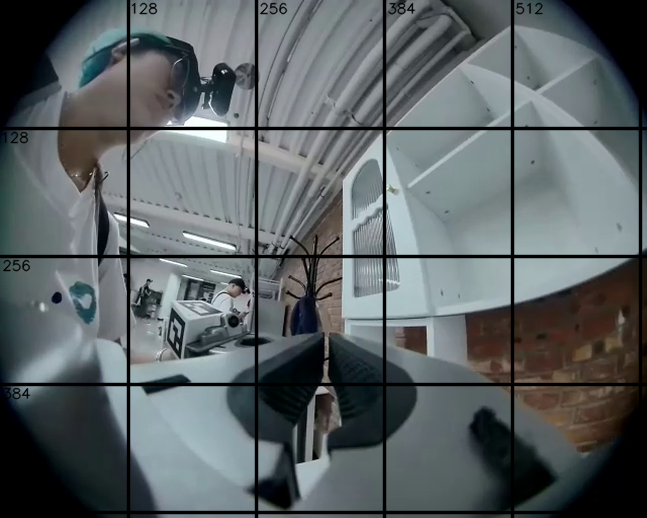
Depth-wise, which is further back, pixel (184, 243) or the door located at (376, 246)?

pixel (184, 243)

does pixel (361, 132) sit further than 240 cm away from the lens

nope

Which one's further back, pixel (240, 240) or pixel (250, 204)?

pixel (240, 240)

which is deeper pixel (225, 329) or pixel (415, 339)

pixel (415, 339)

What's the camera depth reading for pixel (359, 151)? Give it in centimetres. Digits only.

114.0

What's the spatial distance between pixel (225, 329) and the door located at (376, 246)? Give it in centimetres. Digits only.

39.8

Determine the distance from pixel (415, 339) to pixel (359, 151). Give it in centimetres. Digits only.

139.2

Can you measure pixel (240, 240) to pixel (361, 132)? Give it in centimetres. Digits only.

300.3

